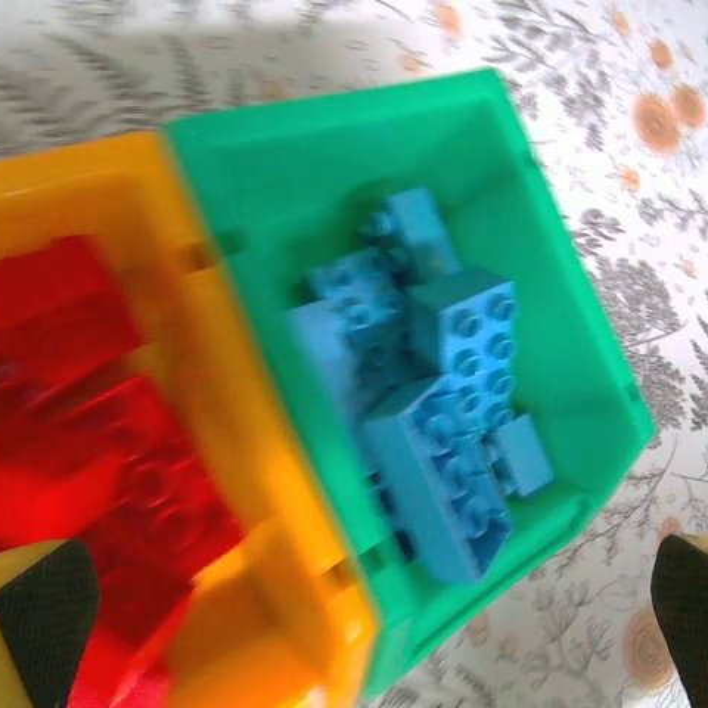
1. Which way should the blue brick at (463, 313) be pushed to move it toward the nearest side edge of the photo, left or right?
right
2. To centre the blue brick at (463, 313) in the photo, should the camera be panned right or left?
right
